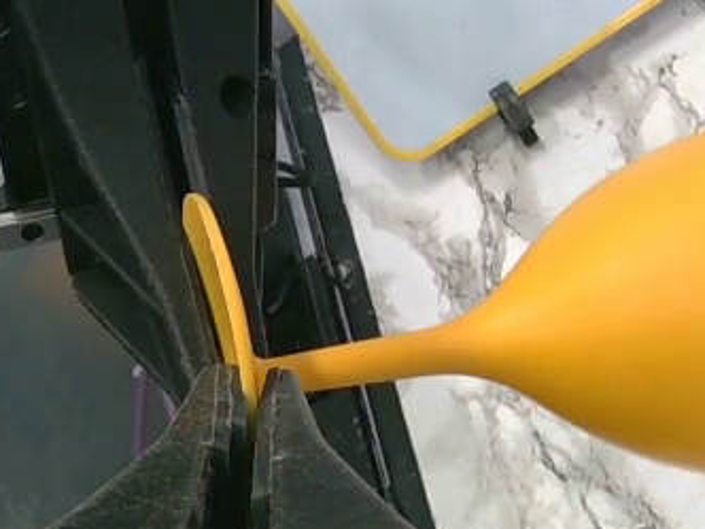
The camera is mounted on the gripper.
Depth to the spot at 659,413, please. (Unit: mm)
158 millimetres.
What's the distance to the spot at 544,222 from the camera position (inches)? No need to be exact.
19 inches.
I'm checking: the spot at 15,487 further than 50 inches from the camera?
No.
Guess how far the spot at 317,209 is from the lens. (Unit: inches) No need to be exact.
24 inches.
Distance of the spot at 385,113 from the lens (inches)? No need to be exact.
21 inches.
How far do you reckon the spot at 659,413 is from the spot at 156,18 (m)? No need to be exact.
0.13 metres.
